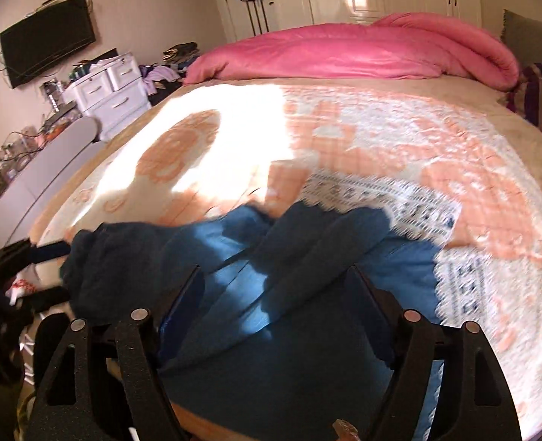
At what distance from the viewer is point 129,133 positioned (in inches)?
25.23

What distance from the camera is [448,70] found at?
630 millimetres

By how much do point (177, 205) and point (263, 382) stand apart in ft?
0.907

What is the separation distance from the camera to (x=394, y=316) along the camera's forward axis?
7.1cm

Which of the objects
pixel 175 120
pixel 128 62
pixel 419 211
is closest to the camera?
pixel 419 211

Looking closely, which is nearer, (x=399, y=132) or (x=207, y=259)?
(x=207, y=259)

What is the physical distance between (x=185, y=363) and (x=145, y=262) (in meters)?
0.124

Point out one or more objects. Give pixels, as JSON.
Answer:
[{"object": "lace-edged white cloth", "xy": [379, 200]}]

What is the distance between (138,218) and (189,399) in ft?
0.937

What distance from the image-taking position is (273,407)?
0.422ft

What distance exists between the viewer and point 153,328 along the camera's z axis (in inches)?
2.63

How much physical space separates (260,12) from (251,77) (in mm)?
2759

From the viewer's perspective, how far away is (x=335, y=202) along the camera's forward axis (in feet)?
0.903

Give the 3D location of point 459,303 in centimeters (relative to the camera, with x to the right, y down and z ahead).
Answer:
(18.0, 8.2, 15.6)

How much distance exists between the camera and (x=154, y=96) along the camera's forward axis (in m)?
1.426

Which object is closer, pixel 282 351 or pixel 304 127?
pixel 282 351

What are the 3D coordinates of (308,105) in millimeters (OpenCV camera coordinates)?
(88, -273, 499)

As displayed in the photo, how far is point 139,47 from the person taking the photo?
145.8 centimetres
